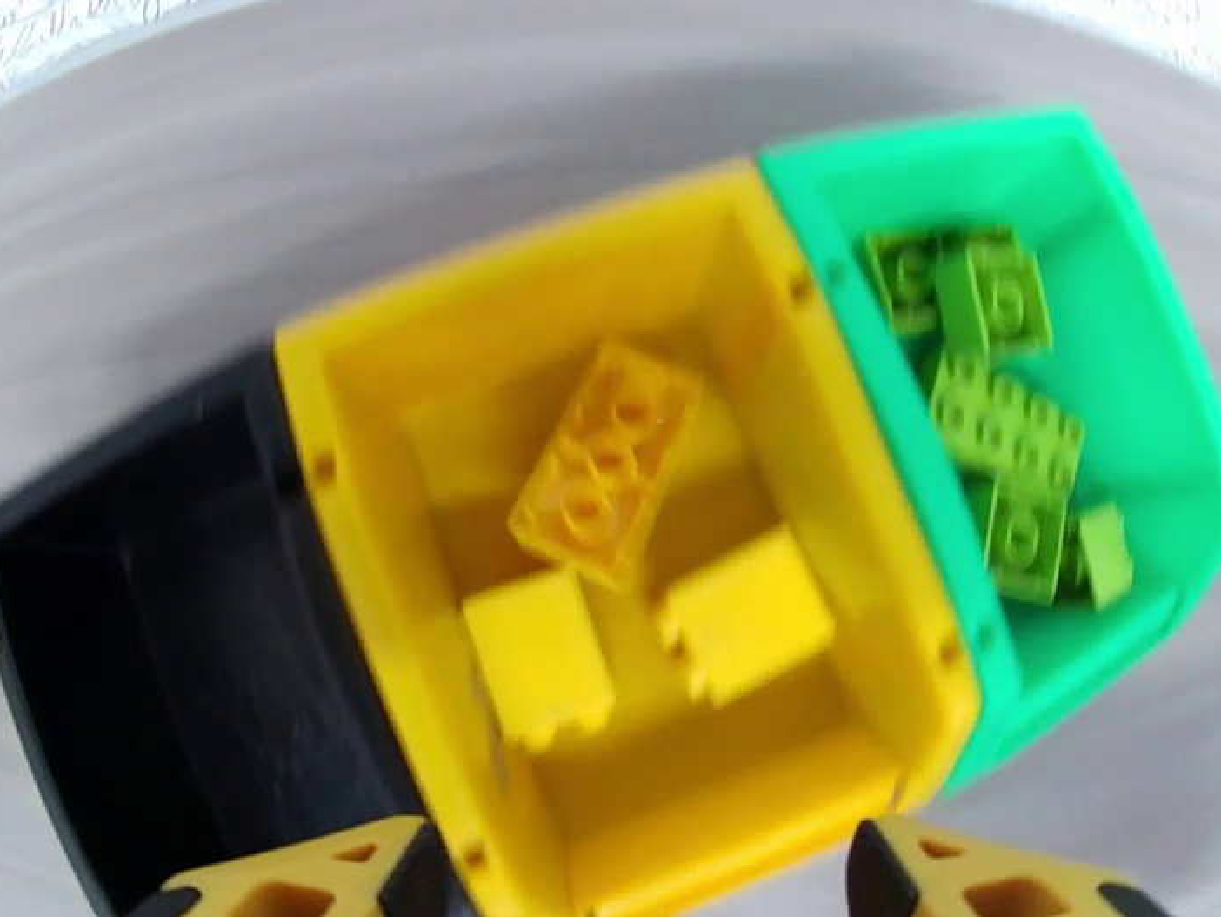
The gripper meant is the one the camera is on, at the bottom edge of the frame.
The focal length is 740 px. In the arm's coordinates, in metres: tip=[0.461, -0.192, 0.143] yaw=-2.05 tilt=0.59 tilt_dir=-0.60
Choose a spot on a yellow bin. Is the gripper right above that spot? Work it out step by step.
Yellow bin: at (430, 387)
Where the gripper would land: (596, 721)
Offset right in the picture ≈ -0.048 m
Offset up in the picture ≈ 0.095 m
Picture right, in the arm's axes = (cos(yaw), sin(yaw)) = (cos(-2.05), sin(-2.05)) = (-0.461, -0.887)
Picture up, in the arm's axes = (-sin(yaw), cos(yaw)) = (0.887, -0.461)
Move = offset right * picture right + offset up * picture up = -0.048 * (-0.461, -0.887) + 0.095 * (0.887, -0.461) = (0.106, -0.001) m
Goal = tip + move = (0.461, -0.192) + (0.106, -0.001) = (0.567, -0.193) m
Distance to move = sqrt(0.106^2 + (-0.001)^2) = 0.106 m
Lined up (within 0.02 m)? 0.106 >= 0.02, so no
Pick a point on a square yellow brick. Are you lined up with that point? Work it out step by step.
Square yellow brick: at (541, 658)
Where the gripper would land: (596, 721)
Offset right in the picture ≈ -0.016 m
Offset up in the picture ≈ 0.021 m
Picture right, in the arm's axes = (cos(yaw), sin(yaw)) = (cos(-2.05), sin(-2.05)) = (-0.461, -0.887)
Picture up, in the arm's axes = (-sin(yaw), cos(yaw)) = (0.887, -0.461)
Move = offset right * picture right + offset up * picture up = -0.016 * (-0.461, -0.887) + 0.021 * (0.887, -0.461) = (0.026, 0.005) m
Goal = tip + move = (0.461, -0.192) + (0.026, 0.005) = (0.487, -0.187) m
Distance to move = sqrt(0.026^2 + 0.005^2) = 0.026 m
Lined up (within 0.02 m)? 0.026 >= 0.02, so no
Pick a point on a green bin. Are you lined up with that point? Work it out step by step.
Green bin: at (1126, 369)
Where the gripper would land: (596, 721)
Offset right in the picture ≈ 0.164 m
Offset up in the picture ≈ 0.105 m
Picture right, in the arm's axes = (cos(yaw), sin(yaw)) = (cos(-2.05), sin(-2.05)) = (-0.461, -0.887)
Picture up, in the arm's axes = (-sin(yaw), cos(yaw)) = (0.887, -0.461)
Move = offset right * picture right + offset up * picture up = 0.164 * (-0.461, -0.887) + 0.105 * (0.887, -0.461) = (0.018, -0.194) m
Goal = tip + move = (0.461, -0.192) + (0.018, -0.194) = (0.479, -0.386) m
Distance to move = sqrt(0.018^2 + (-0.194)^2) = 0.195 m
Lined up (within 0.02 m)? 0.195 >= 0.02, so no
